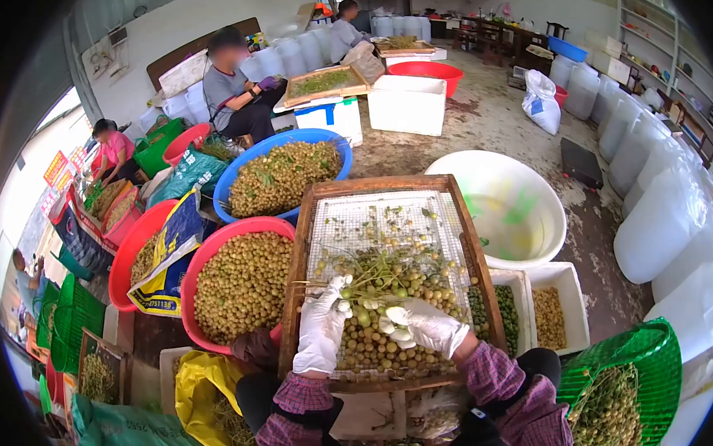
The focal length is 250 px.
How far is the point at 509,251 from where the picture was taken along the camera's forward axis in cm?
76.9

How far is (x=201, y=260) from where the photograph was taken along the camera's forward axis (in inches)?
28.31

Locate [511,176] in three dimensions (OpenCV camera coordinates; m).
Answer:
(0.602, -0.190, 0.824)

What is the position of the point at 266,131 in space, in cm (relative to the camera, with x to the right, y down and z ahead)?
(-46.0, -46.6, 115.2)

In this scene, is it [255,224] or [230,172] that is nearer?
[255,224]

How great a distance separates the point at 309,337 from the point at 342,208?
1.369ft

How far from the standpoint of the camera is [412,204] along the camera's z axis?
2.150ft

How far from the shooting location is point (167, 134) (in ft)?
5.304

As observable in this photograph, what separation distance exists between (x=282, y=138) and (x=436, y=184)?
71.1 cm

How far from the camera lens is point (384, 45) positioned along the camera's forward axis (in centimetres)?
165.4

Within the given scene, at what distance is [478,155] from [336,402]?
975 millimetres

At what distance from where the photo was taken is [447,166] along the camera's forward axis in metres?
0.946

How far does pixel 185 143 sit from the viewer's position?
47.42 inches

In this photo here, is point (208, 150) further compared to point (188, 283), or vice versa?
point (208, 150)

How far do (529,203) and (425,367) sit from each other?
0.736 meters

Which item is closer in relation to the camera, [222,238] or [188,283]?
[188,283]

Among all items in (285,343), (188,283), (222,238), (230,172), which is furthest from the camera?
(230,172)

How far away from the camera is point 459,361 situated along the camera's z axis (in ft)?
0.981

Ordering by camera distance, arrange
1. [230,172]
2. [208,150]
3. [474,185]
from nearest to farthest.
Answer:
[474,185] → [230,172] → [208,150]

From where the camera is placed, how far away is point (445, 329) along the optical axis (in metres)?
0.307

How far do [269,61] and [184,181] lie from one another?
1476 millimetres

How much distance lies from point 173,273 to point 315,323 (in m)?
0.747

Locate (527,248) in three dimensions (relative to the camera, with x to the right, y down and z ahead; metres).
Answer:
(0.597, 0.084, 0.718)
